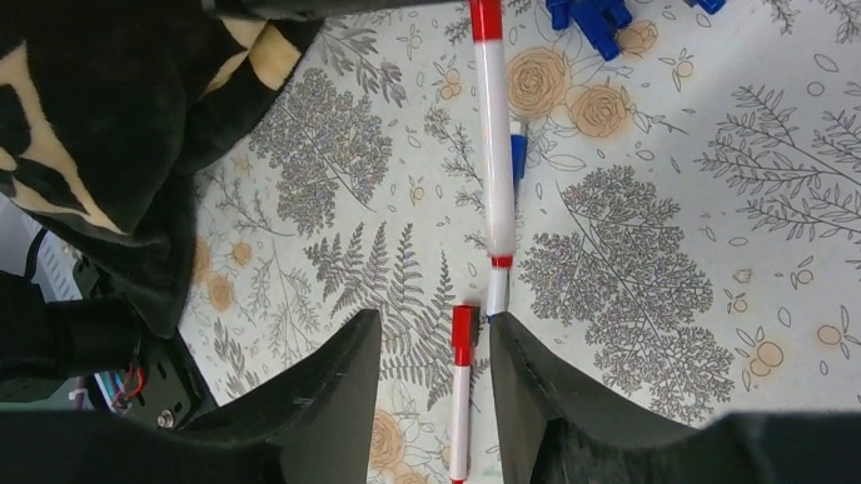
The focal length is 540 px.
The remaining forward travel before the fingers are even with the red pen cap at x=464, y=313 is 3.5 inches.
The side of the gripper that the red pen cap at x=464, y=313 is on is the right.
